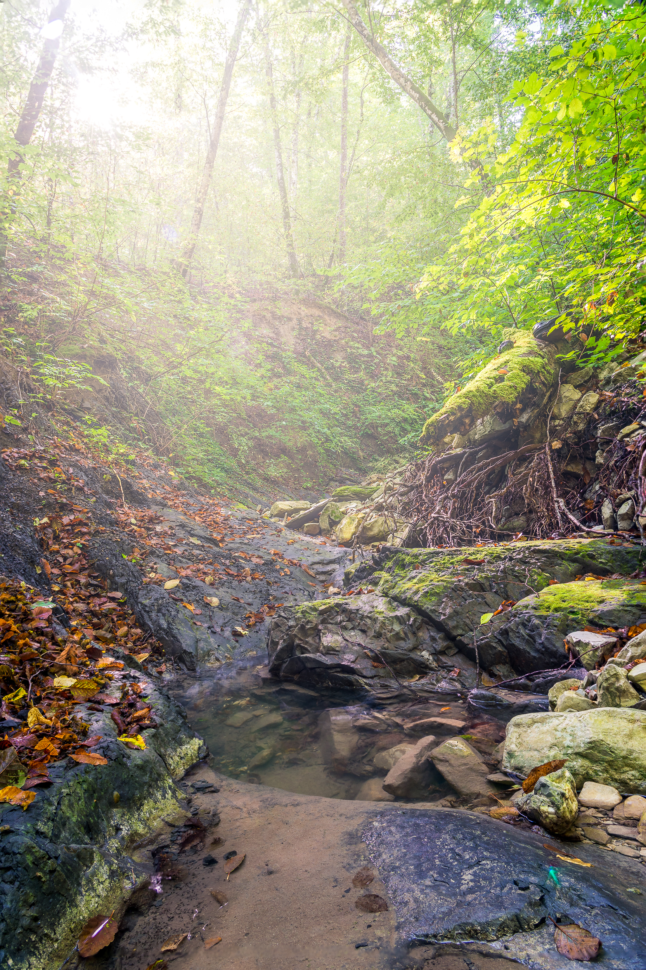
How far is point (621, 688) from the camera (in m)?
2.80
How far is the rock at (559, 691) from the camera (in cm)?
350.6
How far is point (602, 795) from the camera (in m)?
2.24
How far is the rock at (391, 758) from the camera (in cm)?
331.6
